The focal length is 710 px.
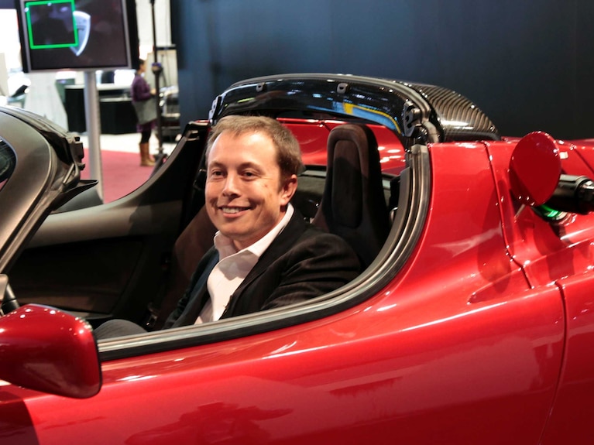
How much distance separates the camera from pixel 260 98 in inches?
83.8

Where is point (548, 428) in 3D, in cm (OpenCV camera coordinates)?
(47, 38, 133)

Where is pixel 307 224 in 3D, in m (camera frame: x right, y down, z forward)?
(0.02, 0.01, 1.72)

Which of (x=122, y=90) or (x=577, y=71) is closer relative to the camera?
(x=577, y=71)

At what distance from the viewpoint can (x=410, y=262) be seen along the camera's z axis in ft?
4.32

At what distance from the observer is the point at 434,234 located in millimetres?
1350

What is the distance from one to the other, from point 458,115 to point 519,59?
3.32 meters

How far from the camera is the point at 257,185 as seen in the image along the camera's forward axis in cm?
166

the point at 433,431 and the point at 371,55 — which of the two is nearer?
the point at 433,431

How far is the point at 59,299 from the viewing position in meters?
2.37

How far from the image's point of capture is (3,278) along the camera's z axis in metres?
1.09

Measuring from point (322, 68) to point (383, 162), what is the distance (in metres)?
4.01

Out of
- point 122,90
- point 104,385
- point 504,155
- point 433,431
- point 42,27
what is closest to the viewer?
point 104,385

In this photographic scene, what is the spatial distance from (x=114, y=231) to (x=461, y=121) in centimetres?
137

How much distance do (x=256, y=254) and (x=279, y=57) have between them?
19.1ft

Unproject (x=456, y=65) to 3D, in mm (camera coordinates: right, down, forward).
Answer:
(1125, -1109, 5029)

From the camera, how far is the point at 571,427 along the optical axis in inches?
53.7

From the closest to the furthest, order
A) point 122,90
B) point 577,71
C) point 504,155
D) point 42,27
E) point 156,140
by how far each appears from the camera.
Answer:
point 504,155 → point 577,71 → point 42,27 → point 156,140 → point 122,90

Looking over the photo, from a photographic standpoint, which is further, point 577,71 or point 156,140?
point 156,140

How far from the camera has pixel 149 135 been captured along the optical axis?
9.31 m

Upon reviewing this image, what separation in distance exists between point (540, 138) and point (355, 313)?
0.51 metres

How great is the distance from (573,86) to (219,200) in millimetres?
3360

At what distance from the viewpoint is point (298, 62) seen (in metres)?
6.82
